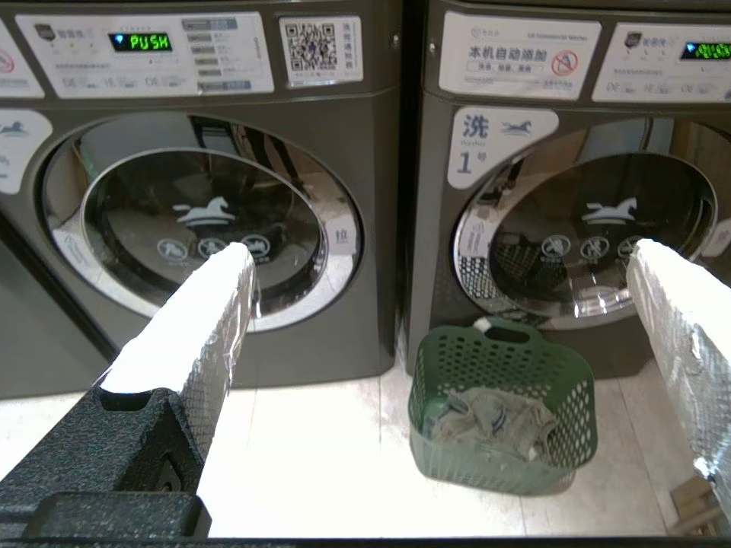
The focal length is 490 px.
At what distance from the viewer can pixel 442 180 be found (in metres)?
0.806

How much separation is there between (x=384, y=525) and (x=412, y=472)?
13.8 cm

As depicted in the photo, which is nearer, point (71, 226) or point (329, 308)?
point (71, 226)

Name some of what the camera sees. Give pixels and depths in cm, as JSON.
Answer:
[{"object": "laundry basket", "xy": [502, 358], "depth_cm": 114.6}, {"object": "clothes", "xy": [486, 423], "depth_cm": 118.6}]

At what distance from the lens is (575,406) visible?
3.555ft

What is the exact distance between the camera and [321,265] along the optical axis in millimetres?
993

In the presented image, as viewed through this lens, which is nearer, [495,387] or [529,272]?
[529,272]

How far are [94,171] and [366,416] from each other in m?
0.850

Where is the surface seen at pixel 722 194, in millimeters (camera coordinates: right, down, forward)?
(621, -139, 818)

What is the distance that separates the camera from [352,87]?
2.285ft

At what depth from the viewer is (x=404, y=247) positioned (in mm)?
1061

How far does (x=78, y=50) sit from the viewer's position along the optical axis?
639 mm

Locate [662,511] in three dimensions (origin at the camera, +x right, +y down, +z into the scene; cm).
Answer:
(70.4, 56.3, 112.2)

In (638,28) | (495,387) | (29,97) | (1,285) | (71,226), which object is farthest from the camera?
(495,387)

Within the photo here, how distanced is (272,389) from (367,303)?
17.44 inches

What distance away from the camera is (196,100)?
2.281 feet

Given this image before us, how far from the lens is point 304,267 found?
3.322 feet

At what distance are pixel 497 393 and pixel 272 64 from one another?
917 mm
